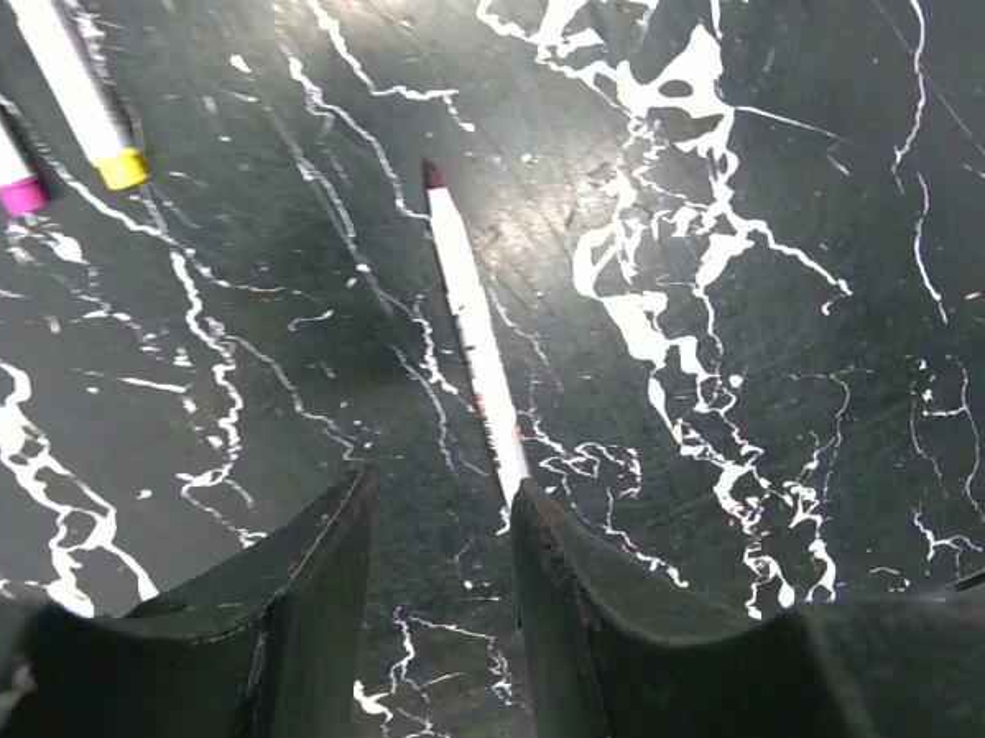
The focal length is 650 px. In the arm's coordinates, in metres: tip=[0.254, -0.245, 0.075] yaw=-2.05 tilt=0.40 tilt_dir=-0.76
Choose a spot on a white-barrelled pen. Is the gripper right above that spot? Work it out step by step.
White-barrelled pen: at (467, 303)
Where the gripper would land: (420, 371)
Offset right in the image ≈ 0.013 m
Offset up in the image ≈ 0.025 m
Image right, in the arm's axes = (cos(yaw), sin(yaw)) = (cos(-2.05), sin(-2.05)) = (-0.461, -0.887)
Image up, in the arm's axes = (-sin(yaw), cos(yaw)) = (0.887, -0.461)
Move = offset right × image right + offset up × image up = 0.013 × (-0.461, -0.887) + 0.025 × (0.887, -0.461) = (0.016, -0.023) m
New position = tip + move = (0.254, -0.245) + (0.016, -0.023) = (0.270, -0.268) m
Length of the move = √(0.016² + (-0.023)²) = 0.028 m
Lined up (within 0.02 m)? 0.028 ≥ 0.02, so no
